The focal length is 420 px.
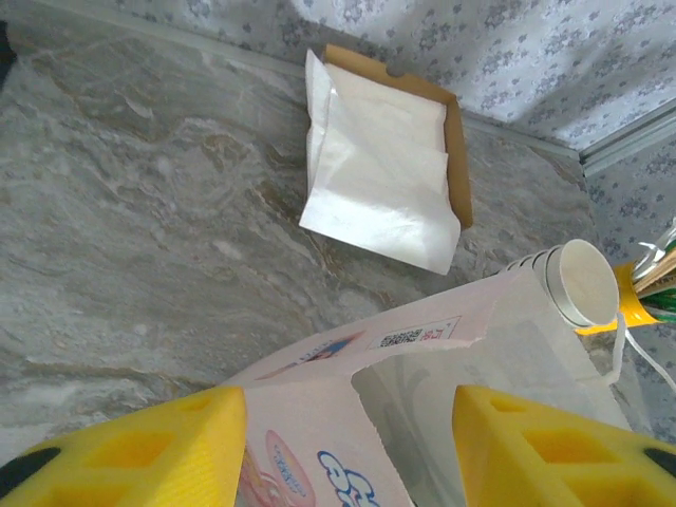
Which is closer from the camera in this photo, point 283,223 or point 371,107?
point 283,223

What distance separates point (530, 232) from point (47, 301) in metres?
0.650

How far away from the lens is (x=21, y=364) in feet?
1.088

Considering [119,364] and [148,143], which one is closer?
[119,364]

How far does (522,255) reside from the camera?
2.121 feet

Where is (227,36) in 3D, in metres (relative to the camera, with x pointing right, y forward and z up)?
(-0.149, 0.529, 0.280)

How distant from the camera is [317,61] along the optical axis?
0.474m

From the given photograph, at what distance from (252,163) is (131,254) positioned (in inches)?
6.67

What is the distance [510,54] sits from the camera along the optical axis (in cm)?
59.3

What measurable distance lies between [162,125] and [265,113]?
0.125 metres

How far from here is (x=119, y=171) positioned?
41.3cm

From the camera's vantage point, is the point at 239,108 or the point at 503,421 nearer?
the point at 503,421

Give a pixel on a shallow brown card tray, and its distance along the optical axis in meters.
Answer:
(380, 158), 0.526 meters

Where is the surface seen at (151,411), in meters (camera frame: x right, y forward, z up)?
(-0.036, 0.077, -0.029)

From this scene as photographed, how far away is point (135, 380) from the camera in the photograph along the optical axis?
36.4cm

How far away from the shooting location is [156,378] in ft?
1.219

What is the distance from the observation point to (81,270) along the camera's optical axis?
371mm

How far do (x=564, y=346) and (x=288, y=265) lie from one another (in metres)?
0.318
